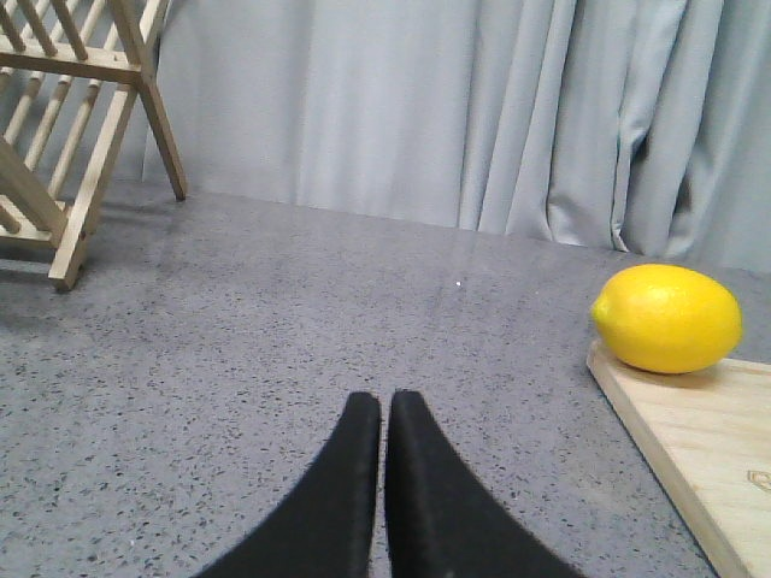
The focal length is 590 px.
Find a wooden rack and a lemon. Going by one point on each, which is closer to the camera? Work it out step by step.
Wooden rack: pixel (81, 113), depth ≈ 47.3 cm
Lemon: pixel (665, 318), depth ≈ 33.3 cm
Comparison: 33.3 < 47.3
Answer: lemon
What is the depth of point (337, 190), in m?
0.710
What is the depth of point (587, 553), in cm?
24.0
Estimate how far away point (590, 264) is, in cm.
64.7
